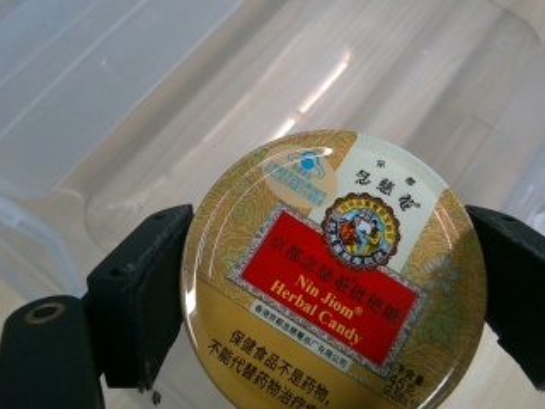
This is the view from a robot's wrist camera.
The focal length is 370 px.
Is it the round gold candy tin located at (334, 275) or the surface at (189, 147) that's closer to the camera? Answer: round gold candy tin located at (334, 275)
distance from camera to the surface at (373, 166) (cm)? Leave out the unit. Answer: 8.1
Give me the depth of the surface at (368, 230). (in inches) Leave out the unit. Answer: 3.1
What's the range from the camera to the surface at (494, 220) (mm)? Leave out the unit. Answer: 84
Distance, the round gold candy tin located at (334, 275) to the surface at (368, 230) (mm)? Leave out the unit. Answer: 12
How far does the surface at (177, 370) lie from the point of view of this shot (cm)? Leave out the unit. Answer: 20.2
